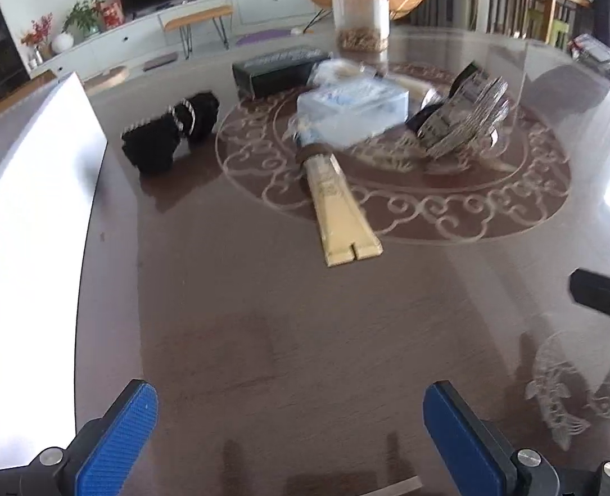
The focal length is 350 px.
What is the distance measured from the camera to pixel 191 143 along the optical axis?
316mm

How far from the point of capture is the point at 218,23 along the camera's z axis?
219.7 cm

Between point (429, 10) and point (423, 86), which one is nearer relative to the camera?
point (423, 86)

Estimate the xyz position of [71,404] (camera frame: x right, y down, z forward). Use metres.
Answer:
(-0.135, 0.087, 0.152)

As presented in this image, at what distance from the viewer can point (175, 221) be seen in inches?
9.69

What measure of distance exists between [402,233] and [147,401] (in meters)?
0.18

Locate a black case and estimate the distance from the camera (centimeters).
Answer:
(279, 69), 34.9 centimeters

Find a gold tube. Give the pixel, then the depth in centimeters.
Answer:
(338,204), 22.3 centimeters

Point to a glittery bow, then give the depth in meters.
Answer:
[461,115], 0.242 meters

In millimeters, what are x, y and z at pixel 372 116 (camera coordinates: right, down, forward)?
(58, -113, 279)

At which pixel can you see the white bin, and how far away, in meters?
[9,258], 0.137 meters

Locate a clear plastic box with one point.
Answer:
(352,109)

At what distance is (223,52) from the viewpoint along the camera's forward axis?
52.2cm

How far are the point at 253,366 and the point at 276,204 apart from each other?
12.0 centimetres

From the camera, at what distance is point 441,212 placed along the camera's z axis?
0.23 meters

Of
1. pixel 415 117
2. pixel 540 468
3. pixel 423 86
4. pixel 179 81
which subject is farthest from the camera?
pixel 179 81

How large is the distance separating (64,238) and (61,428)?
0.14 meters

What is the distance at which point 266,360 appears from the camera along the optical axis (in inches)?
6.72

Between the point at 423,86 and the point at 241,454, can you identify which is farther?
the point at 423,86

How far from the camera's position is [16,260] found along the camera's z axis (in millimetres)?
143

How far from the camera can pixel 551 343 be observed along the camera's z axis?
0.522ft

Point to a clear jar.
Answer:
(361,13)

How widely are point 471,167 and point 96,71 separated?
304.3 cm
